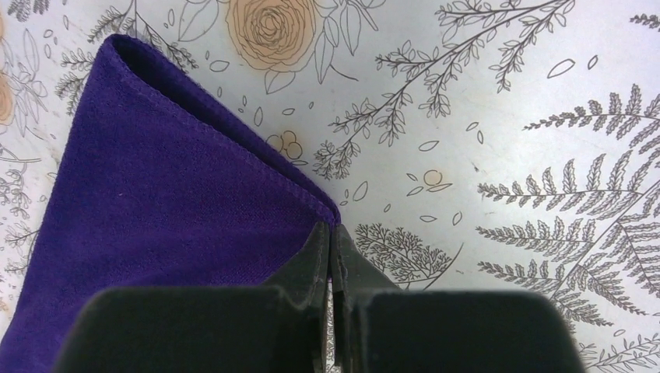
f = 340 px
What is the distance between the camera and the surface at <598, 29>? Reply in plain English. Seen from the camera, the surface at <598, 29> lies at a depth of 10.9cm.
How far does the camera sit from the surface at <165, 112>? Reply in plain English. The z-distance from the camera to the surface at <165, 112> is 16.6cm.
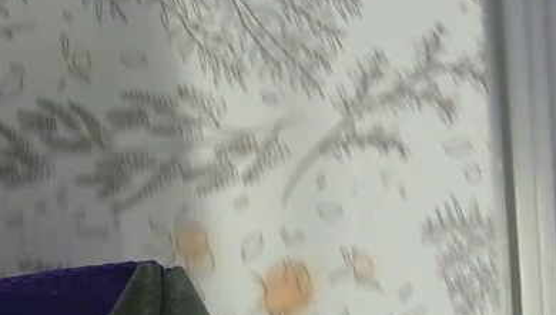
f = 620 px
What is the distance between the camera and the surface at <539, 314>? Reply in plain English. Seen from the camera, the surface at <539, 314> lies at a depth of 26.5cm.
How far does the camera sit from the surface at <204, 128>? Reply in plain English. The z-distance from the camera to the surface at <204, 128> is 20.3cm.
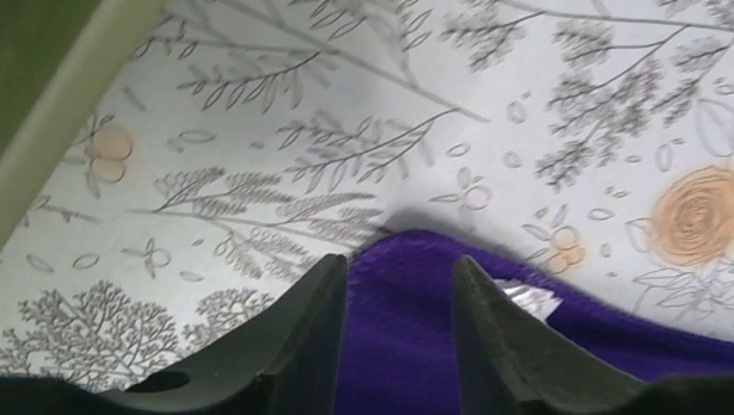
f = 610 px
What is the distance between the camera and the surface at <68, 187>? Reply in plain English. Seen from the camera, the surface at <68, 187> lies at a depth of 16.8cm.
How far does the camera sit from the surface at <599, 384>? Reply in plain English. The z-distance from the camera to the surface at <599, 384> is 7.0cm.
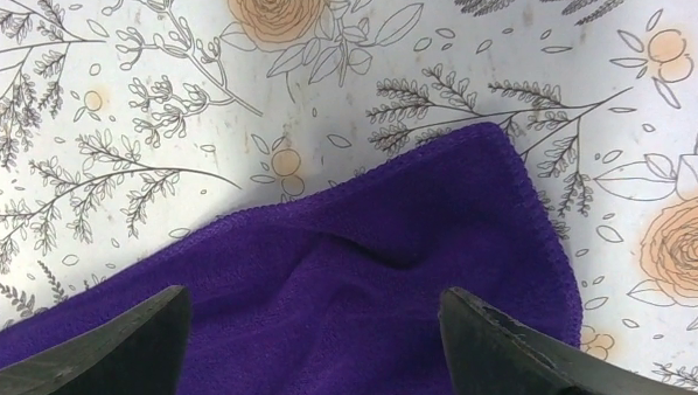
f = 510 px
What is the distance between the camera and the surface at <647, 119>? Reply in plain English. Seen from the camera, the surface at <647, 119> lies at a depth of 18.1cm.
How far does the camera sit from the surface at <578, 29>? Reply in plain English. The z-distance from the camera to the surface at <578, 29> is 17.9cm.
